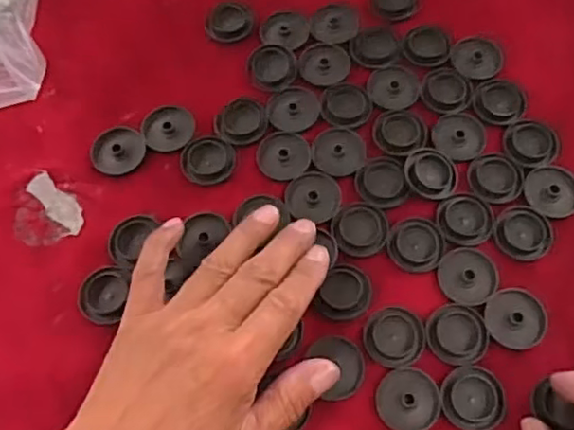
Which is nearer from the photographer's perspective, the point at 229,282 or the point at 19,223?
the point at 229,282

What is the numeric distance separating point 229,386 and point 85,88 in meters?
0.237

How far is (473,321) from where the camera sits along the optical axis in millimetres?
346

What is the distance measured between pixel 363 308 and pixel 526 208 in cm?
11.3

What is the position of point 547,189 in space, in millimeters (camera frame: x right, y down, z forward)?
(156, -15, 376)

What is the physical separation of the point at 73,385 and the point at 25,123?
0.568 ft

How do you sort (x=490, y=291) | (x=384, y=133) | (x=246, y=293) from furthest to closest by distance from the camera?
1. (x=384, y=133)
2. (x=490, y=291)
3. (x=246, y=293)

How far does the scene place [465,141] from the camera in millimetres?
395

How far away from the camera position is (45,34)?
440 millimetres

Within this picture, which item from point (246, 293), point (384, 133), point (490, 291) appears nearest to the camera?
point (246, 293)

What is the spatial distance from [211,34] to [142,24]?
0.170 ft

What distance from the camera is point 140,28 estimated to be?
443 mm

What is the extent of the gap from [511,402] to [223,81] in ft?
0.847

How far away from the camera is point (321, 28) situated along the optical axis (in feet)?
1.405

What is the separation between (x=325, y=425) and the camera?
0.335m

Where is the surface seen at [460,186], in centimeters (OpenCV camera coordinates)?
(10.6, -1.8, 38.2)

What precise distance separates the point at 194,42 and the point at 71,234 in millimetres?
155

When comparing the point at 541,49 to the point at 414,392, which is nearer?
the point at 414,392

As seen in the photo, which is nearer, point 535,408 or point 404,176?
point 535,408

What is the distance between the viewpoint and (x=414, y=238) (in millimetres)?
367

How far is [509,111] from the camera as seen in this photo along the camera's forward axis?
39.9 cm

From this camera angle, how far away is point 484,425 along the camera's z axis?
1.079 ft

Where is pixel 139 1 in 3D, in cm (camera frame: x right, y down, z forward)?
(-10.5, -15.2, 45.2)
